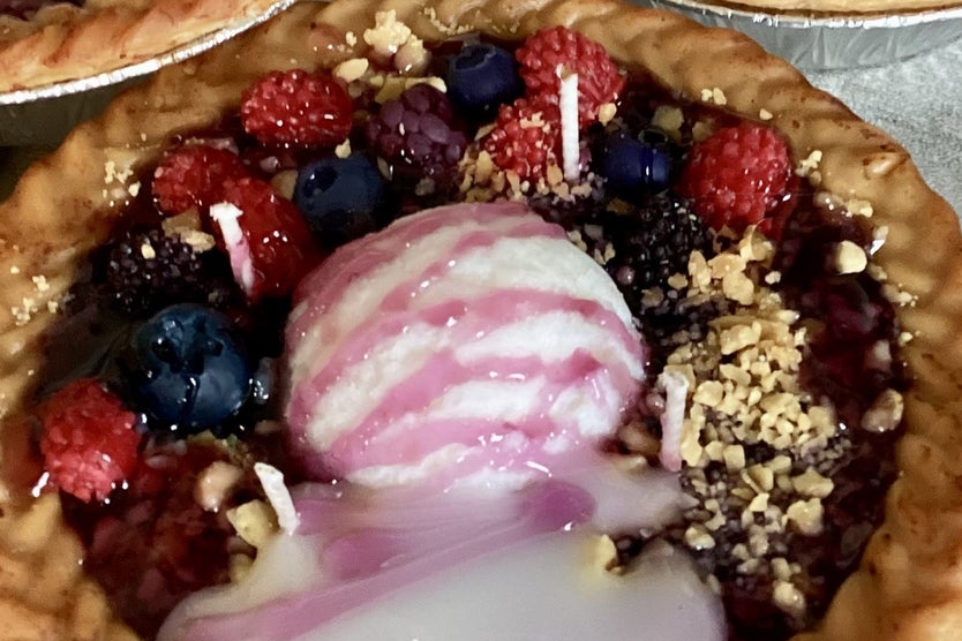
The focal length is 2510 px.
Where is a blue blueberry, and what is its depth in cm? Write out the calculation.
Position in the image: (188, 368)
Opposite edges: (160, 311), (216, 425)
Span in the image = sqrt((216 - 160)^2 + (425 - 311)^2) = 127 px
Real span: about 2.4 cm
Distance = focal length * real span / span in the image = 2510 * 2.4 / 127 = 47.4 cm
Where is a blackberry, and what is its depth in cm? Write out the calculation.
Position in the image: (160, 273)
Opposite edges: (102, 269), (232, 280)
Span in the image = sqrt((232 - 102)^2 + (280 - 269)^2) = 130 px
Real span: about 2.6 cm
Distance = focal length * real span / span in the image = 2510 * 2.6 / 130 = 50.2 cm
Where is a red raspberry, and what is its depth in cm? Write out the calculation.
Position in the image: (272, 236)
Opposite edges: (247, 175), (291, 292)
Span in the image = sqrt((291 - 247)^2 + (292 - 175)^2) = 125 px
Real span: about 2.5 cm
Distance = focal length * real span / span in the image = 2510 * 2.5 / 125 = 50.2 cm
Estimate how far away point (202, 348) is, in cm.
48.3
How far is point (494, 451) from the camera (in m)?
0.472
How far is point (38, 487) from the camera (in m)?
0.482
